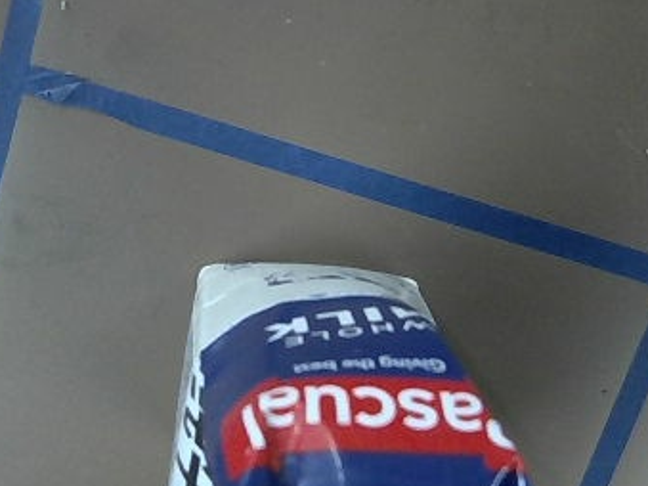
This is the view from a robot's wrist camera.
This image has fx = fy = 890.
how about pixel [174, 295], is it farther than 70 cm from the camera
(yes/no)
No
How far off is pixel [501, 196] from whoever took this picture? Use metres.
0.300 m
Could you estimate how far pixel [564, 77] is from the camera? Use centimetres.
29.4 cm
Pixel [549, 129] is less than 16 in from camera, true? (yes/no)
Yes
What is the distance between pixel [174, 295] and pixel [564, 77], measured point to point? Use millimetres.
146 mm
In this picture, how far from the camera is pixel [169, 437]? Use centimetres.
30.7 cm
